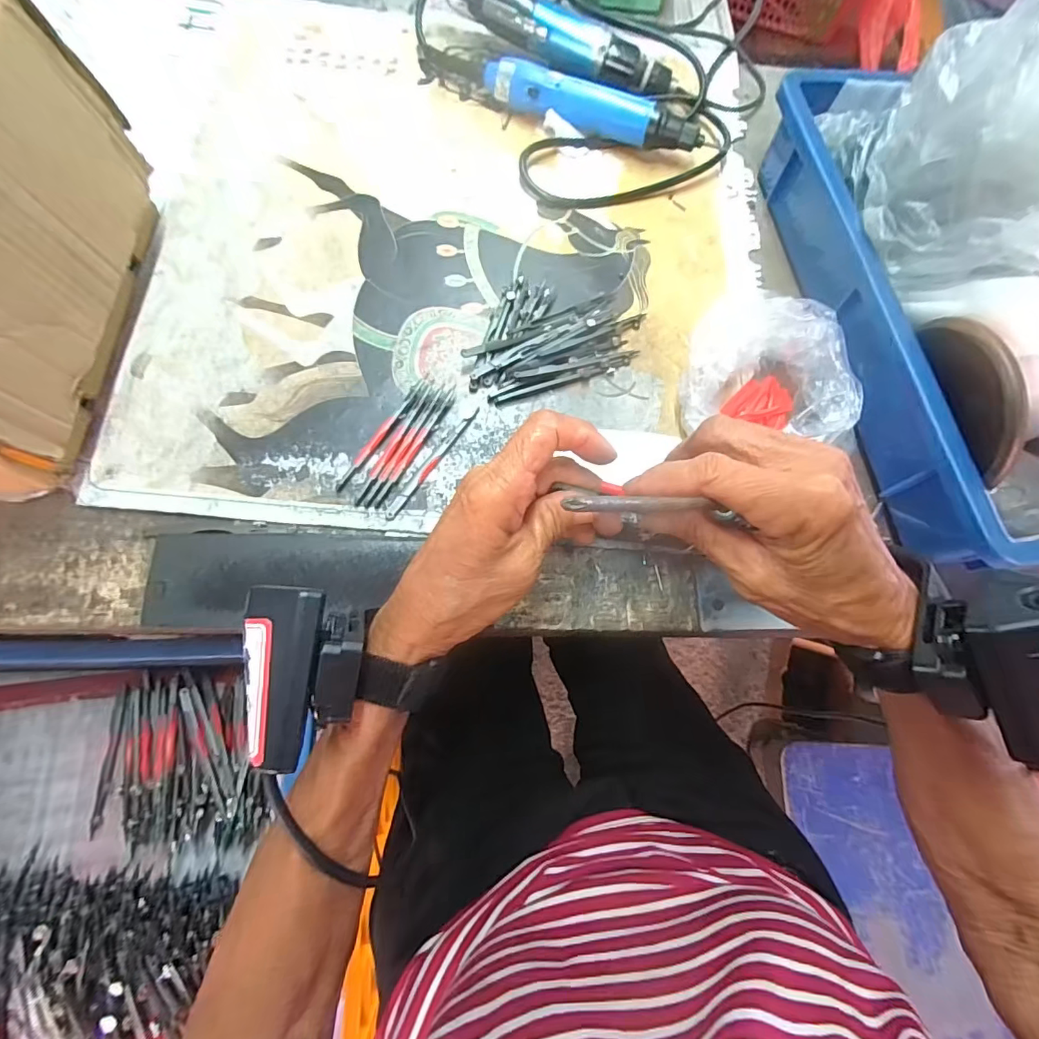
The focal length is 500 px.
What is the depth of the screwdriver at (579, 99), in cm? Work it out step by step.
Edges: (483, 74), (702, 145)
True span parallel to the image plane ≈ 21.5 cm
Span in pixels = √((702 - 483)² + (145 - 74)²) = 230 px
Depth = focal length × true span / span in pixels = 500 × 21.5 / 230 = 46.7 cm
